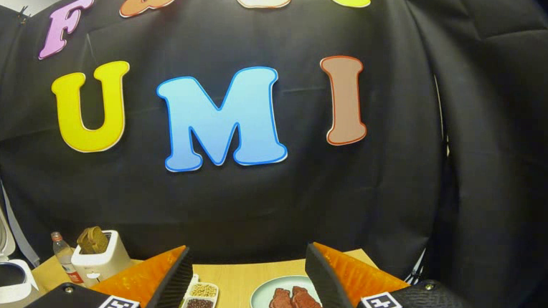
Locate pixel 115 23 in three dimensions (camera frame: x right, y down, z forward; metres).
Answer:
(-0.521, -0.514, 0.521)

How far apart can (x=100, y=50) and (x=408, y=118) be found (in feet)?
3.376

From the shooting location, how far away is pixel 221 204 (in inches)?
23.45

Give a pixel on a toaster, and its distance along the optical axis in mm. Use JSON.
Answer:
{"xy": [99, 259], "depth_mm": 347}

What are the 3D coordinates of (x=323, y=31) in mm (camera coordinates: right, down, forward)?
(169, -437, 622)

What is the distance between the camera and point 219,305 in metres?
0.403

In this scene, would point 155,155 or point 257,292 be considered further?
point 155,155

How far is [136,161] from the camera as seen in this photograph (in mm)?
555

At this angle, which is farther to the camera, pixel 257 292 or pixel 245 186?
pixel 245 186

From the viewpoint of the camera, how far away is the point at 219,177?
0.591m

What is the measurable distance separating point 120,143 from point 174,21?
463mm

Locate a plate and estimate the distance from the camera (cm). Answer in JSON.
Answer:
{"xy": [263, 305], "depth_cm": 39.5}

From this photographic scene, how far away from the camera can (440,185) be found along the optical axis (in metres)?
0.627

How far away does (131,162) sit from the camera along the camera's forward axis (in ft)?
1.814

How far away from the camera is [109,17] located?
514mm

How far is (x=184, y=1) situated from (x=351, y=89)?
2.076ft

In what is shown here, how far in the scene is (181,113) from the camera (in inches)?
22.32

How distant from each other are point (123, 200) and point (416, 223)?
3.092ft

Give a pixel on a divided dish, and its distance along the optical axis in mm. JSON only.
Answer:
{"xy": [198, 301], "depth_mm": 403}
